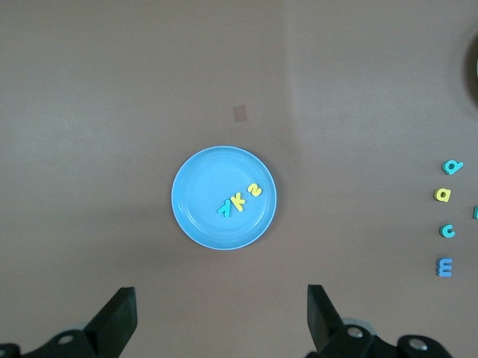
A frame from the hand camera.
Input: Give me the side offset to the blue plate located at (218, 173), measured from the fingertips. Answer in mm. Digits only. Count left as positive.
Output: 34
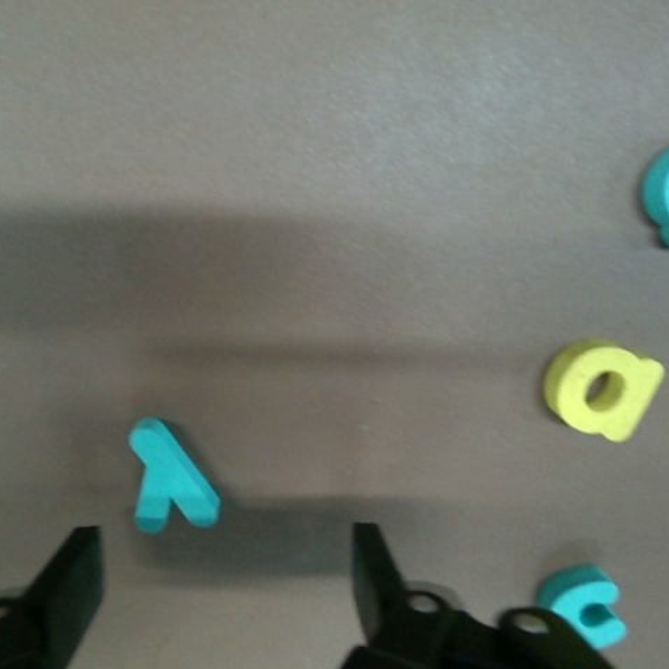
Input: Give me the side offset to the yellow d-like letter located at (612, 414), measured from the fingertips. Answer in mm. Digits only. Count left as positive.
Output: -104
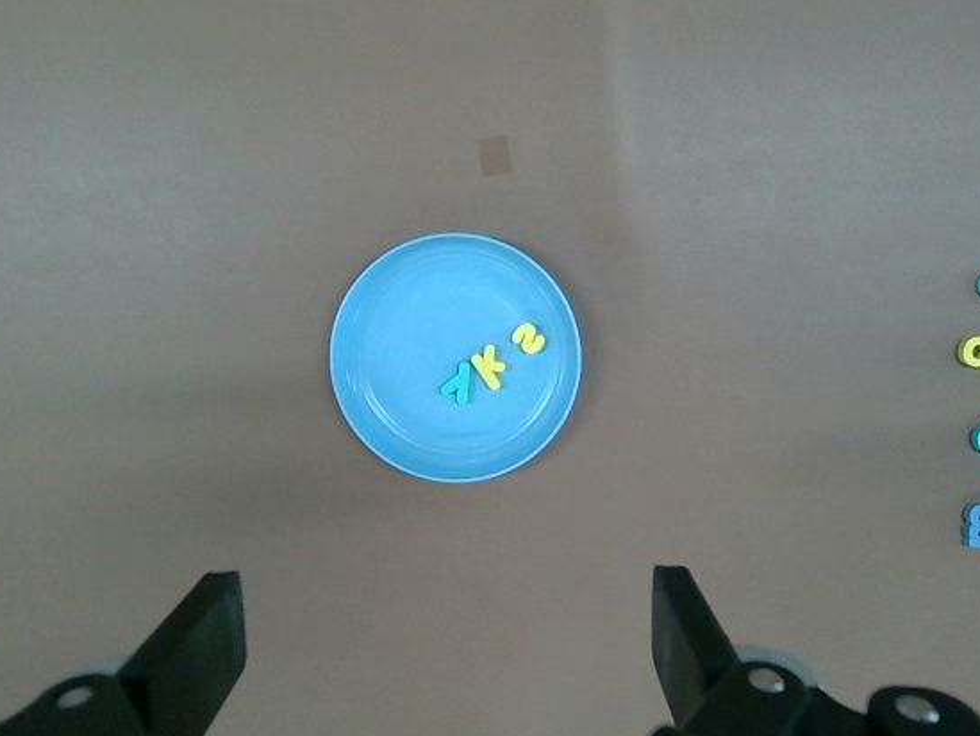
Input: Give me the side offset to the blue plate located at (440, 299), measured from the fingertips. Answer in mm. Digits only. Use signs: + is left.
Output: 34
